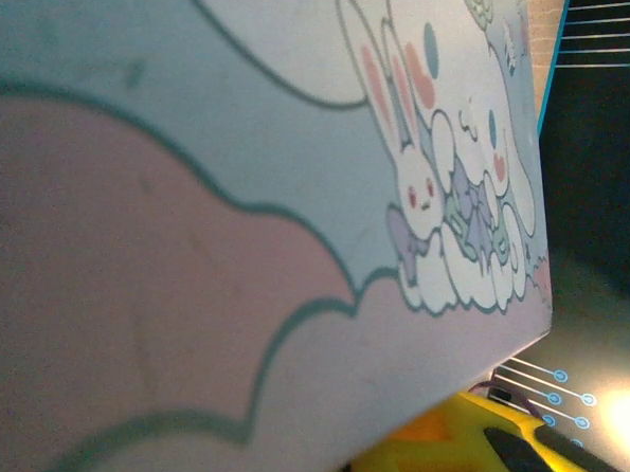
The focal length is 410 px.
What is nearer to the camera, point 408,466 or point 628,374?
point 408,466

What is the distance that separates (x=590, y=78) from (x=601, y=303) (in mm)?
303

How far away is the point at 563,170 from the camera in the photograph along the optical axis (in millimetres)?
574

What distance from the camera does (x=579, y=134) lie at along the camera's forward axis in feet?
1.83

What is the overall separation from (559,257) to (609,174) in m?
0.13

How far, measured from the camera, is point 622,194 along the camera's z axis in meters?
0.53

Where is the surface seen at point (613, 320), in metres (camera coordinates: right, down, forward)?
(0.401, 0.113, 0.551)

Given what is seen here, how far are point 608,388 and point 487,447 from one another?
652 mm

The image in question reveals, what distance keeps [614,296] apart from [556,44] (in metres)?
0.35

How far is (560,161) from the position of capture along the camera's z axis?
57.5 cm

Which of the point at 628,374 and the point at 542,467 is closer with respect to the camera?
the point at 542,467

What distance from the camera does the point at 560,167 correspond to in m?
0.58

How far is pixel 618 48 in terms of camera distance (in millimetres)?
523

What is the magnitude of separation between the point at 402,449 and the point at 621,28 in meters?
0.67

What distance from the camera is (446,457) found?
5.8 cm

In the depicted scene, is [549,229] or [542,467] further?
[549,229]

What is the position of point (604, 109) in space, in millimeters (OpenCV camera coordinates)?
(383, -167, 539)

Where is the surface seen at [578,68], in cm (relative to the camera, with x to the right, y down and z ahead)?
(35.8, -22.8, 55.2)

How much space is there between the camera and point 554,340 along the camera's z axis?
0.60 m

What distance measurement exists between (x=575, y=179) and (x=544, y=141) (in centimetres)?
6.8

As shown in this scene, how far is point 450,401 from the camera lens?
0.07 metres
